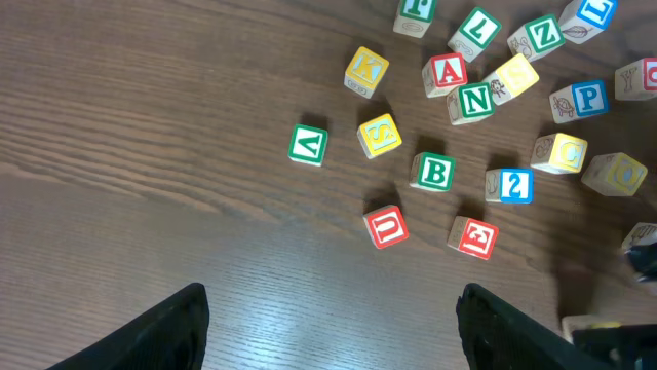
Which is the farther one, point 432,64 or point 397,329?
point 397,329

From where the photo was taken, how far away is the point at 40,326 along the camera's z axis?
0.32 m

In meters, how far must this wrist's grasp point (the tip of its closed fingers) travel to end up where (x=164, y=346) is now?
0.04

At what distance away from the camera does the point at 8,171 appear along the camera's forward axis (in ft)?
1.05

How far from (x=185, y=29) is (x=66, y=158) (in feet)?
0.56

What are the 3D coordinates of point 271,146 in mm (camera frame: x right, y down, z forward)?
(-58, -38, 324)

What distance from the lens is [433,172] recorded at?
295 millimetres

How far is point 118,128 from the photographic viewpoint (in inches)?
12.74

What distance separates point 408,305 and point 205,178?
23.1 cm

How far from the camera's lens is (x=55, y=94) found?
0.32 metres

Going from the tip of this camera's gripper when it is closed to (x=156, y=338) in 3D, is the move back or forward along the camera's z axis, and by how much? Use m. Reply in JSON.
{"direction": "back", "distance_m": 0.027}

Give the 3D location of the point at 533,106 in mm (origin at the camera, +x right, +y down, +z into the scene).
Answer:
(200, -78, 327)

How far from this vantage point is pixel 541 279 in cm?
32.3

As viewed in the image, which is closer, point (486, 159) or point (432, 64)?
point (432, 64)

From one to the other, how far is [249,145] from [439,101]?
19.0 cm

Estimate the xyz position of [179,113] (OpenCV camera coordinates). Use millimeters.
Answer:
(-149, -70, 324)

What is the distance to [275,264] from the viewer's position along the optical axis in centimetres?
32.2

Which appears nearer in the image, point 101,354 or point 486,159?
point 101,354

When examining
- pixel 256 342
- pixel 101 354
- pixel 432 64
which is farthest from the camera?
pixel 256 342

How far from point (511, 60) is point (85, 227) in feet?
1.41

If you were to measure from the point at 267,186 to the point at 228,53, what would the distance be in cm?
13.6

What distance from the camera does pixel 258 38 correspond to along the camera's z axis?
32.7 cm

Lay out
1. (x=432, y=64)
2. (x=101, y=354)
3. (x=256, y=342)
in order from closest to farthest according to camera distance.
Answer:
(x=101, y=354) → (x=432, y=64) → (x=256, y=342)

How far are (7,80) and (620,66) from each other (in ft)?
1.99

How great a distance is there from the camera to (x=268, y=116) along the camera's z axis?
32.5cm

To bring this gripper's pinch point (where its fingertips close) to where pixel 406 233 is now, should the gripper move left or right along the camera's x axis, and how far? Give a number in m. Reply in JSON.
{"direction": "right", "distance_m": 0.067}

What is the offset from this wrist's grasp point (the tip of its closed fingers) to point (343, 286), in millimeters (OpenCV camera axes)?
(13, 63, 226)
